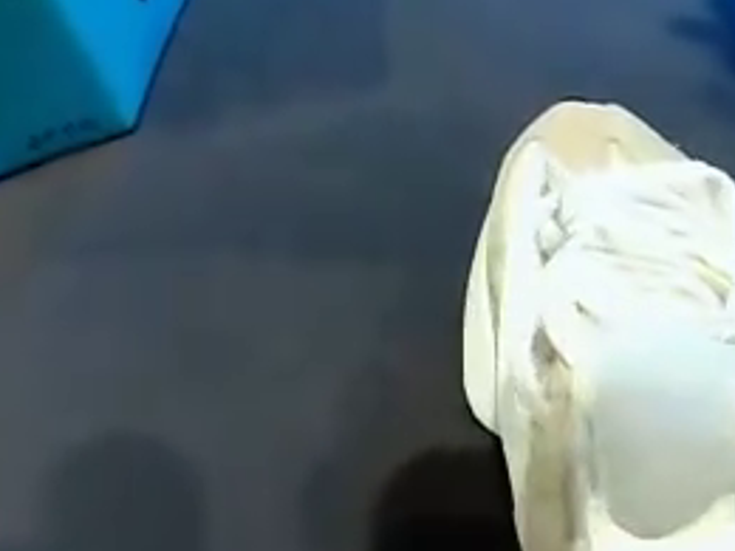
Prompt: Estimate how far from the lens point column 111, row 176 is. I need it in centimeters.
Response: 31.2

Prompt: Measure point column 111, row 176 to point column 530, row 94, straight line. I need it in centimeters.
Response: 22.4

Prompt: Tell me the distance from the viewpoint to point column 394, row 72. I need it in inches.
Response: 12.3

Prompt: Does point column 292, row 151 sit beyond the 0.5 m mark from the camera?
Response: no

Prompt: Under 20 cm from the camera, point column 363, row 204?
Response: no

